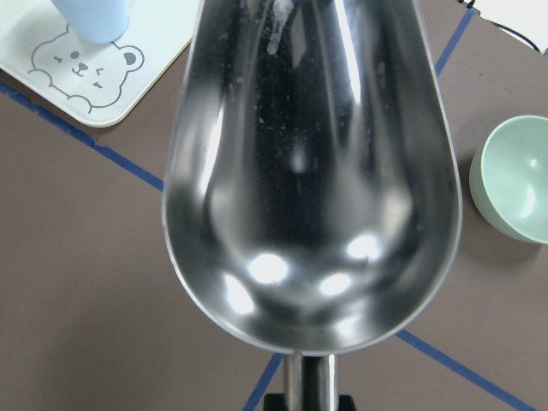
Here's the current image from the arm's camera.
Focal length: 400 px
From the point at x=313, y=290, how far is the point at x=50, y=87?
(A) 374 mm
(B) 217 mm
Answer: A
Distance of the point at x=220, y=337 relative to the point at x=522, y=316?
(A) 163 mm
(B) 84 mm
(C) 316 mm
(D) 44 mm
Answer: C
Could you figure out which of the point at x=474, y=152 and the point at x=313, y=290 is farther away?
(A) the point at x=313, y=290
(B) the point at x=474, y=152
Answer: B
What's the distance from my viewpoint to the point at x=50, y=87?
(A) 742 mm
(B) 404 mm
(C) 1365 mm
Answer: B
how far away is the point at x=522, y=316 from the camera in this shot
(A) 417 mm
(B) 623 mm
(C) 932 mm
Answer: A
